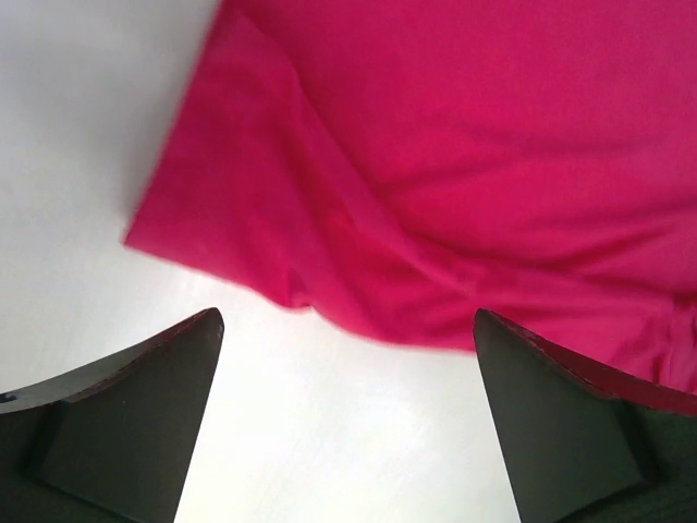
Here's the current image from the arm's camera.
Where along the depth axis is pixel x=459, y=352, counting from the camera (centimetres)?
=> 28.5cm.
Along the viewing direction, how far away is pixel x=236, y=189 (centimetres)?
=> 20.2cm or so.
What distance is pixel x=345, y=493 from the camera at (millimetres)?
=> Pixel x=345, y=493 sits about 334mm away.
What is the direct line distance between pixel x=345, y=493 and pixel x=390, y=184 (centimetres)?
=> Around 24.9cm.
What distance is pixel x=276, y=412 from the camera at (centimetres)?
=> Estimated at 27.6cm.
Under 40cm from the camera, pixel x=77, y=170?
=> yes
